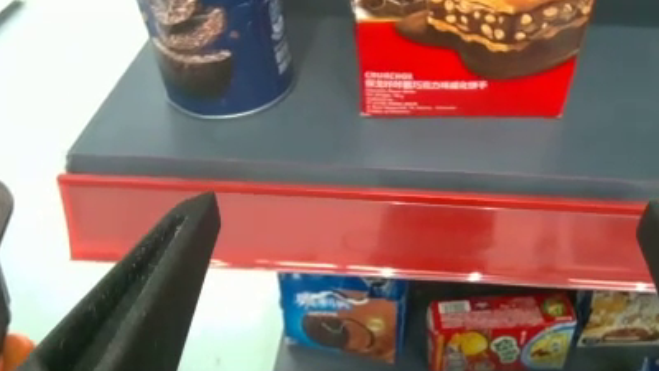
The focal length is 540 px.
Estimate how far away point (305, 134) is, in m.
0.250
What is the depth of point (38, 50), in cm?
211.8
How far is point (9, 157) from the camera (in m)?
1.751
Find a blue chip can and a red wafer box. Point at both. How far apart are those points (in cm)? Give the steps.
Blue chip can: at (214, 27), depth ≈ 22.7 cm
Red wafer box: at (476, 27), depth ≈ 22.2 cm
Difference in the image plane ≈ 11.0 cm
Depth difference = 22.7 - 22.2 = 0.5 cm
Straight-line distance = √(difference in the image plane² + depth difference²) = √(11.0² + 0.5²) = 11.0 cm
